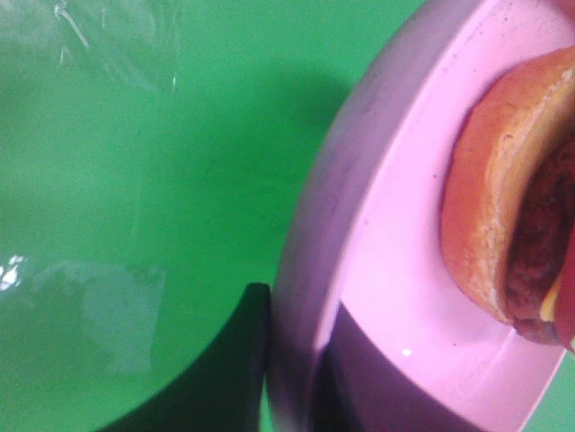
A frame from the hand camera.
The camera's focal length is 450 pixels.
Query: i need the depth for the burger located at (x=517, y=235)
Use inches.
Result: ~5.6 in
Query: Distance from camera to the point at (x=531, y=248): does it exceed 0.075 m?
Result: yes
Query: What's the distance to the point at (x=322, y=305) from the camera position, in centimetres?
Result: ~8.5 cm
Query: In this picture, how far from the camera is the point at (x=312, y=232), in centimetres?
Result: ~9.1 cm
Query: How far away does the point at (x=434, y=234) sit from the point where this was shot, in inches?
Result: ~6.1 in
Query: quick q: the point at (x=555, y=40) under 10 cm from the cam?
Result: no
